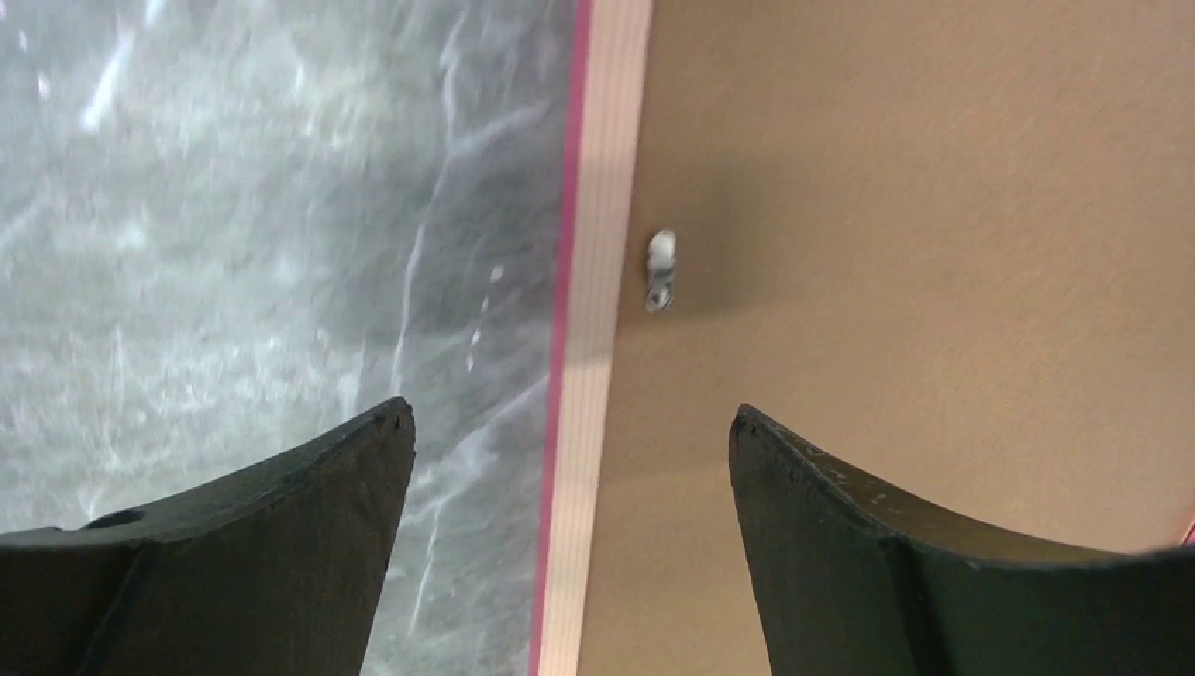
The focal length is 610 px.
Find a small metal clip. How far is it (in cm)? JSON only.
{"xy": [661, 249], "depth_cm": 17.8}
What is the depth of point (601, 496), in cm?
20.8
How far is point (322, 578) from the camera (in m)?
0.10
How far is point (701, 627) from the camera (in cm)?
24.9
